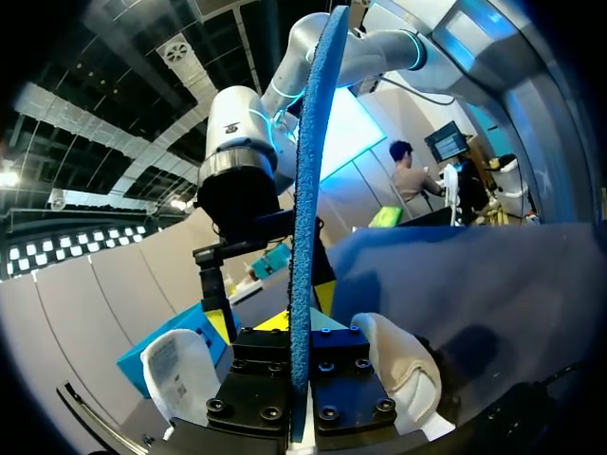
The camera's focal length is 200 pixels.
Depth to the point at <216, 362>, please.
Close to 1.3 ft.
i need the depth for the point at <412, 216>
I'd estimate 5.7 ft.
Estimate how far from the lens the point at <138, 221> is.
About 17.4 ft from the camera.
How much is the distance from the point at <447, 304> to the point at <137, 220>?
Around 25.7 ft, point to point.
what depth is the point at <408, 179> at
The depth is 5.0 ft.
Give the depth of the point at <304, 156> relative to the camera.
Roughly 0.2 ft from the viewpoint.
